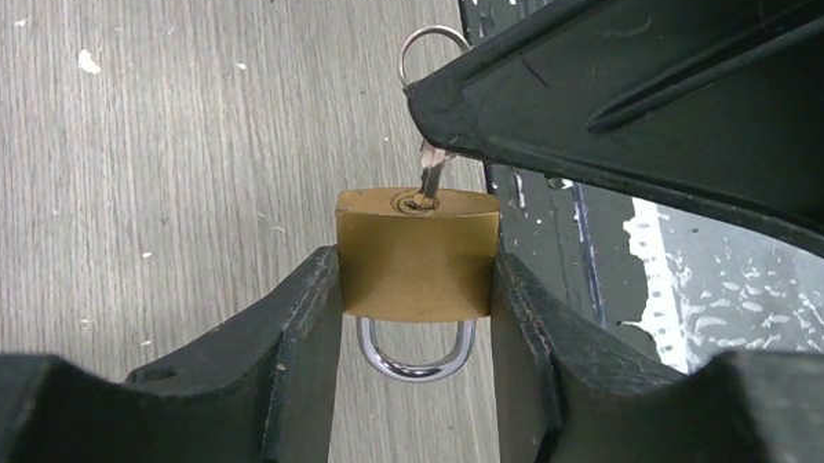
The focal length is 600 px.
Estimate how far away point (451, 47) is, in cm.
33.8
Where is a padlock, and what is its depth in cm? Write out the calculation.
Position in the image: (416, 254)
Endpoints: (339, 254), (495, 254)
Apparent span = 495 - 339 = 156 px
True span ~ 3.5 cm
Depth = focal length * true span / apparent span = 600 * 3.5 / 156 = 13.5 cm
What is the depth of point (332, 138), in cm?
29.1
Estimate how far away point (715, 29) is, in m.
0.102
